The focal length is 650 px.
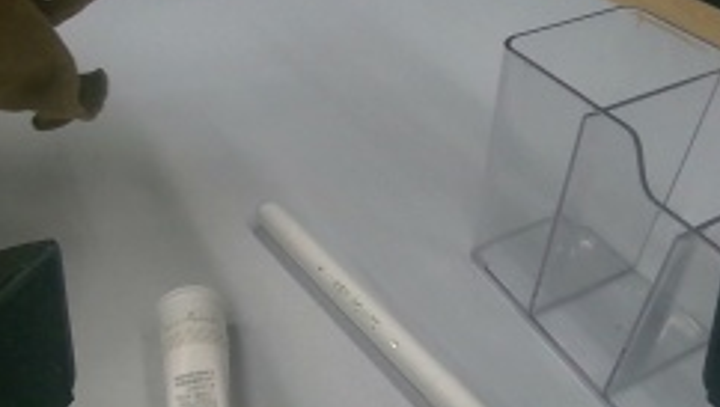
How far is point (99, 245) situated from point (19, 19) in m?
0.105

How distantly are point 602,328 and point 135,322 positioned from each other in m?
0.176

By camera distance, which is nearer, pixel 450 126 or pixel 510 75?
pixel 510 75

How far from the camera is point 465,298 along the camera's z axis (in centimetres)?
27.1

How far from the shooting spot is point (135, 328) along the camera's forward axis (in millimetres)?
253

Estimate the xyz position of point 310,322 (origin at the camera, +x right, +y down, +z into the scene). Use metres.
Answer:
(-0.020, 0.048, 0.258)

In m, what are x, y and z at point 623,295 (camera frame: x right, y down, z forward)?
(0.082, 0.029, 0.209)

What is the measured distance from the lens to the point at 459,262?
0.938 feet

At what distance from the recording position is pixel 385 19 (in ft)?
1.534

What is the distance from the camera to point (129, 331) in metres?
0.252

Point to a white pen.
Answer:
(370, 316)

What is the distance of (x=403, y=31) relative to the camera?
0.455 meters

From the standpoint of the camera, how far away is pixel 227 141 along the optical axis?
352 mm

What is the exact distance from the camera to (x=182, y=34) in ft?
1.471

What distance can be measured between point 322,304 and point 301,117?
0.463 ft

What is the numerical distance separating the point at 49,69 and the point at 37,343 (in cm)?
20.7

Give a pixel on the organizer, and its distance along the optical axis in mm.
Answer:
(617, 233), 203 mm

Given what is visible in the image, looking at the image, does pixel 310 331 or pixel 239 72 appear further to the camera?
pixel 239 72

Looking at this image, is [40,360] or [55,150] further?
[55,150]
